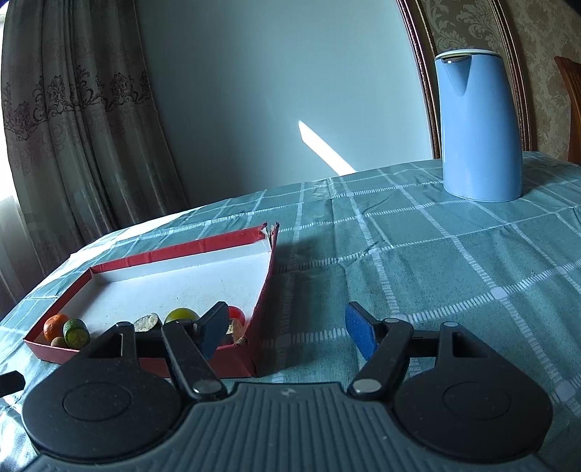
Question: Which sits further from the lens, the teal checked tablecloth at pixel (417, 261) or the tall blue kettle at pixel (479, 127)?
Answer: The tall blue kettle.

Question: Compute the depth of the point at (436, 91) in camera coordinates.
Answer: 696 millimetres.

Question: In terms of distance from the camera, does the point at (156, 120) exceed the point at (408, 231)?
Answer: Yep.

Question: Camera-to-point at (424, 80) range?
Answer: 691 millimetres.

